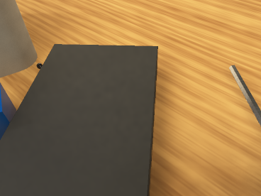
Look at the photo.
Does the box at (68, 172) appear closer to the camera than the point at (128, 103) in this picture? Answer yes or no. yes
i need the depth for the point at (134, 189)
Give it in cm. 13.3cm
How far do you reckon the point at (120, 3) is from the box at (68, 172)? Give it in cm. 28.1cm
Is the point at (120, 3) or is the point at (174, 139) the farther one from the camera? the point at (120, 3)
